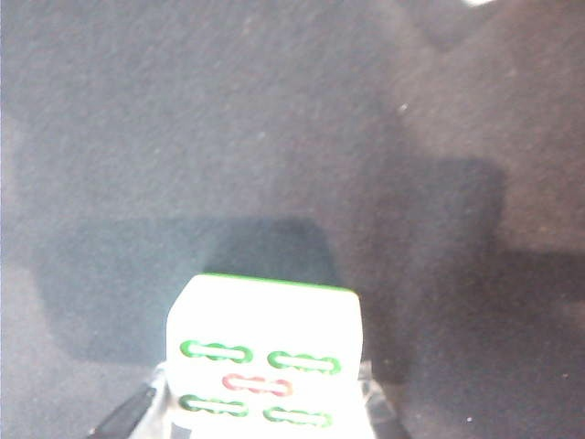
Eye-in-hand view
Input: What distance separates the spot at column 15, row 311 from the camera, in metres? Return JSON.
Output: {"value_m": 0.121}
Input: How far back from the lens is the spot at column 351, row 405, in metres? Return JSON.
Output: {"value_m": 0.097}
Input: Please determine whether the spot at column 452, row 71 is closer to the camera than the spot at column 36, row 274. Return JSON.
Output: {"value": true}
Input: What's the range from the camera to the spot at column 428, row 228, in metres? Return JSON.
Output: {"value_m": 0.102}
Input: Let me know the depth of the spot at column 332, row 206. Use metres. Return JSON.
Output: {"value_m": 0.102}
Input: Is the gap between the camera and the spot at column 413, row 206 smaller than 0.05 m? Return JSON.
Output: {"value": false}
